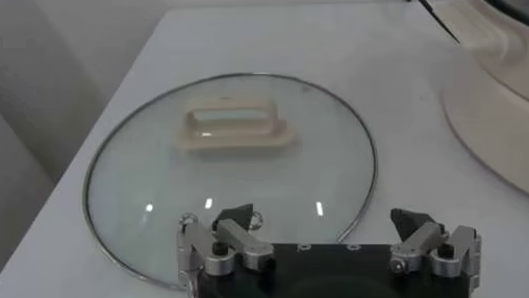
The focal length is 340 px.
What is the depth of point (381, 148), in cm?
34.8
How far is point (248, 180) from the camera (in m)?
0.309
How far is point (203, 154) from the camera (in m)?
0.332
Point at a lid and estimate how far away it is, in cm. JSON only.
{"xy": [251, 138], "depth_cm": 30.9}
